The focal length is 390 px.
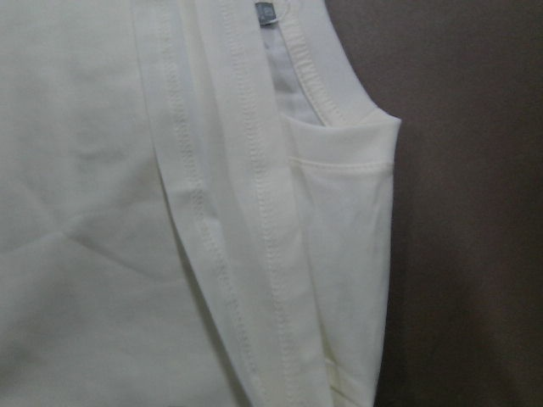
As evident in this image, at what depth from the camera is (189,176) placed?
0.687ft

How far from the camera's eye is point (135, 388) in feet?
0.63

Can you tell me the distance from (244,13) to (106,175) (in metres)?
0.12

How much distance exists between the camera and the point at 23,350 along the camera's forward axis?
7.86 inches

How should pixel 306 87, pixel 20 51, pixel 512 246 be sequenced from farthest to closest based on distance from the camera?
pixel 20 51 > pixel 306 87 > pixel 512 246

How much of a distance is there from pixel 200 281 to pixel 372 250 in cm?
8.7

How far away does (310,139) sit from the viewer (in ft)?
0.68

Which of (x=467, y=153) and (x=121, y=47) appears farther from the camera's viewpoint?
(x=121, y=47)

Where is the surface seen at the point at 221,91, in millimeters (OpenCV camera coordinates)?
(-28, -61, 217)

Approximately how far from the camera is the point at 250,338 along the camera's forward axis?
0.19 meters

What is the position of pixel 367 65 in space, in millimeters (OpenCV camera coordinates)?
(51, -73, 209)

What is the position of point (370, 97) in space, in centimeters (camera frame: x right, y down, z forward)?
(5.1, -5.5, 20.6)

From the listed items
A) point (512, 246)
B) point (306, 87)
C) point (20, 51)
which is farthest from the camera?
point (20, 51)

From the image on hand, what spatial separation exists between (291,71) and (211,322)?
139 mm

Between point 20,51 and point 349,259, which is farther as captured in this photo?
point 20,51

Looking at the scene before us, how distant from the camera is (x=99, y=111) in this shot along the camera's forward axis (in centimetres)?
22.3

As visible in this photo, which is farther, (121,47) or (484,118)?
(121,47)

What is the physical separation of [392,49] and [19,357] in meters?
0.25

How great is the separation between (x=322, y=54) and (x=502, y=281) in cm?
14.6

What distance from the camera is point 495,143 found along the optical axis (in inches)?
7.70

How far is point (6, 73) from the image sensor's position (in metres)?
0.23

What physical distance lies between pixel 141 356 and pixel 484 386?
16.3 cm

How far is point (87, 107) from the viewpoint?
22.4cm
